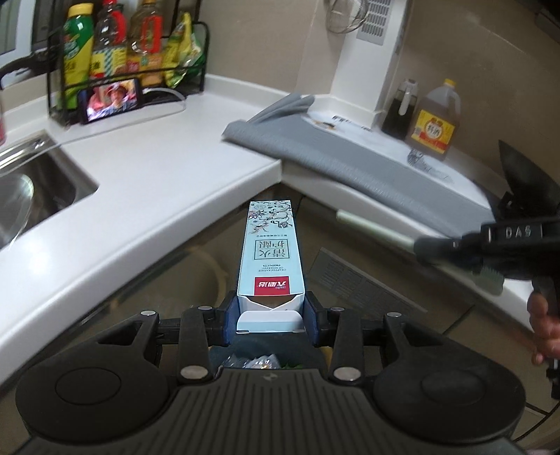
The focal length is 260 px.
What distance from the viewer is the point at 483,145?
2.047ft

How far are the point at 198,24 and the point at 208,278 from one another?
67.4cm

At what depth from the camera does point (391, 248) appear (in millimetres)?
377

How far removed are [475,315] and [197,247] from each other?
453mm

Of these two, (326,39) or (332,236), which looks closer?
(332,236)

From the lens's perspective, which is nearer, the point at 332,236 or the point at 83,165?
the point at 83,165

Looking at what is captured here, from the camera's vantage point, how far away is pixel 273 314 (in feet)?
0.438

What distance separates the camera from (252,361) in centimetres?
64.0

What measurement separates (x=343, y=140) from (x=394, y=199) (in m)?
0.236

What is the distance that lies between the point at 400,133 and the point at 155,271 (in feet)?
2.515

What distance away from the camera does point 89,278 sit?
6.81 inches

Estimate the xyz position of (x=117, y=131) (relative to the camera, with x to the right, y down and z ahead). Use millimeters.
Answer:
(-285, -188, 389)

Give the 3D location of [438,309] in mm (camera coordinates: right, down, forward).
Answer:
(284, 130, 373)

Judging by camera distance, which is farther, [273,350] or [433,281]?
[273,350]

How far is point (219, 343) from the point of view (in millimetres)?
99

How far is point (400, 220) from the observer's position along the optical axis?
329mm

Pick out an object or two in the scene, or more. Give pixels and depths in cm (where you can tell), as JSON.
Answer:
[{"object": "toothbrush handle", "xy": [370, 229]}, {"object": "white L-shaped counter", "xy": [157, 182], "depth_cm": 28.5}, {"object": "steel sink", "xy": [38, 189]}, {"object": "phone", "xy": [112, 99], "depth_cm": 42.9}, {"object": "light blue toothpaste box", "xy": [270, 252], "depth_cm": 16.8}, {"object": "grey mat", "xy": [350, 168], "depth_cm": 35.3}]

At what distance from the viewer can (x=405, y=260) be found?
1.220 ft
